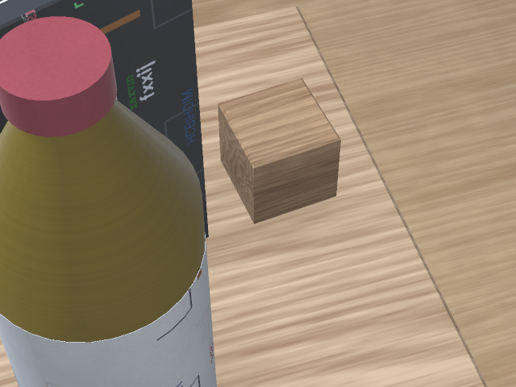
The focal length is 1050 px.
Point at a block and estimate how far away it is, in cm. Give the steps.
Location: (279, 149)
Edge pixels: (260, 90), (300, 208)
Apparent span = sqrt((300 - 260)^2 + (208 - 90)^2) = 125 px
Physical span ≈ 5.6 cm
Distance = focal length * physical span / apparent span = 1050 * 5.6 / 125 = 47.0 cm
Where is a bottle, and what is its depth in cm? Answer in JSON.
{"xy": [94, 225], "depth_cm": 27.8}
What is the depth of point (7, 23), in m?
0.32
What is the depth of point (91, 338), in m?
0.30
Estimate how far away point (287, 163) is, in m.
0.45
